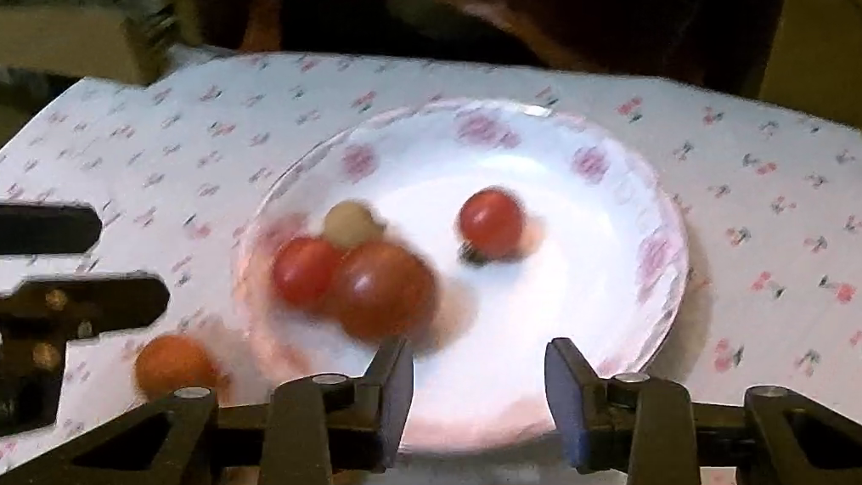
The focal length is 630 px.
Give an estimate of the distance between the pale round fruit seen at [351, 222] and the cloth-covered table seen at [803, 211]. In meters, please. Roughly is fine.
0.22 meters

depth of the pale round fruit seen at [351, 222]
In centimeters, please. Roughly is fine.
27 centimeters

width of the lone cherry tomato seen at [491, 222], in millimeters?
30 millimeters

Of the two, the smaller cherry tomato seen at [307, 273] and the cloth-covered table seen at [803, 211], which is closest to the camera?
the smaller cherry tomato

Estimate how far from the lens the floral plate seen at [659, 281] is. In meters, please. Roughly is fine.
0.24 meters

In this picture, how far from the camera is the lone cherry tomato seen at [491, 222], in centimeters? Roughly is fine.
27 centimeters

